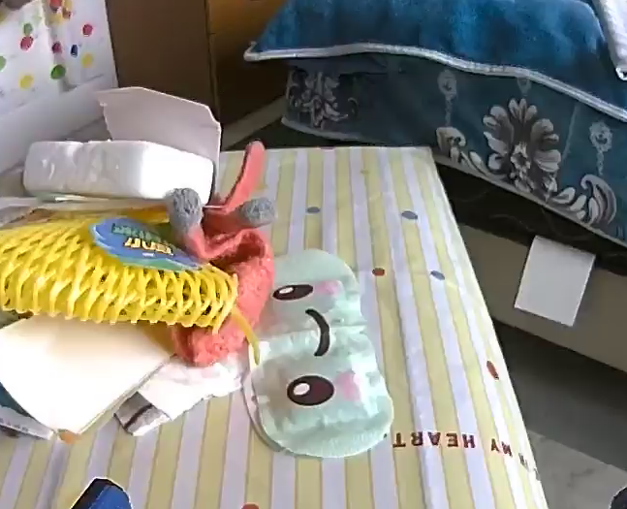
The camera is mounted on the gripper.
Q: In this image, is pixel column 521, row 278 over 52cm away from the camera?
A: Yes
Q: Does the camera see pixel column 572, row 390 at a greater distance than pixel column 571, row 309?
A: Yes
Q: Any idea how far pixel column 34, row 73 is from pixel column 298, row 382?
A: 155.0cm
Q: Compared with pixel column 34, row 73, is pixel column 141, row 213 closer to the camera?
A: Yes
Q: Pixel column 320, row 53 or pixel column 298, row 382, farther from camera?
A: Pixel column 320, row 53
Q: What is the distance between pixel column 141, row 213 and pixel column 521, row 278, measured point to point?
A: 53.2cm
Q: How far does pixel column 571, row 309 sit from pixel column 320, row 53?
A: 43.4cm
